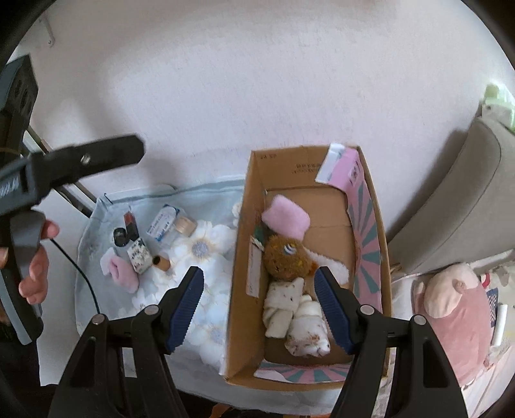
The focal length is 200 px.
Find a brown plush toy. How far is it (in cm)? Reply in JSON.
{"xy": [286, 260], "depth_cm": 23.9}
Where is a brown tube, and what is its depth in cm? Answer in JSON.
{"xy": [160, 261], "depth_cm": 31.4}
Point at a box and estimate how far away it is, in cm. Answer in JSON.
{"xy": [297, 173], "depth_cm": 31.6}
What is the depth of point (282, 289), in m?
0.227
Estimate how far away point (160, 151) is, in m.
0.324
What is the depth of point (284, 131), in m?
0.271
